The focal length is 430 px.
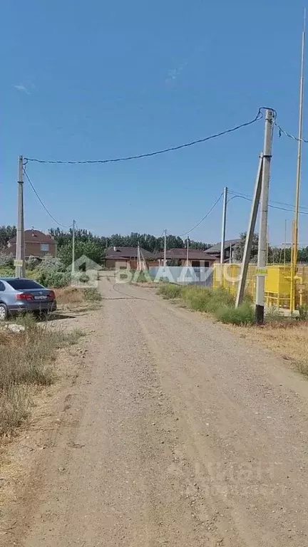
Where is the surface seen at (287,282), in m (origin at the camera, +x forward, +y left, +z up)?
(17.08, -5.26, -0.35)

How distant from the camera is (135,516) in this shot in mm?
2949

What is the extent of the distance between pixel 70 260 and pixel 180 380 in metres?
42.4

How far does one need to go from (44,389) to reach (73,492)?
2974 millimetres

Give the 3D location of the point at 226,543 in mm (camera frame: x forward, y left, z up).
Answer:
(2688, -448, -1669)

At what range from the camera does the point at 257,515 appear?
2.97 m

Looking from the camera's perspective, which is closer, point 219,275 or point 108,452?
point 108,452

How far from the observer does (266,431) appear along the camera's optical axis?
449cm

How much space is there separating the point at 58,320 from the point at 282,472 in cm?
1107

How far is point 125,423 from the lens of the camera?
15.4 feet

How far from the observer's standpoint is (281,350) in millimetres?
8867

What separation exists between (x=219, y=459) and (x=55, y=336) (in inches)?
243

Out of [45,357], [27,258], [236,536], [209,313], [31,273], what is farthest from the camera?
[27,258]

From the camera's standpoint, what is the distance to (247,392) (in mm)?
5891

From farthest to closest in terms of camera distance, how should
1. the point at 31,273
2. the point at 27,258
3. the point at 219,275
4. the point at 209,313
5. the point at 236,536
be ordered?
the point at 27,258 > the point at 31,273 > the point at 219,275 > the point at 209,313 > the point at 236,536

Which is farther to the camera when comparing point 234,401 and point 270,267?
point 270,267

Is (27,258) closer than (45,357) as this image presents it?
No

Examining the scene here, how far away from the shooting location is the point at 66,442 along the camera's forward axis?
4.18 m

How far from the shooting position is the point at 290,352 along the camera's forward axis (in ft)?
28.6

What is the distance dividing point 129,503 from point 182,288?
67.8 feet

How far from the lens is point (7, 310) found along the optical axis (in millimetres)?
13539

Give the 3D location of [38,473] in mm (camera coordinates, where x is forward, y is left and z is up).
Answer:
(3582, 949, -1649)

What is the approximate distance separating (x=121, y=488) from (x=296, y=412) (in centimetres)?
265
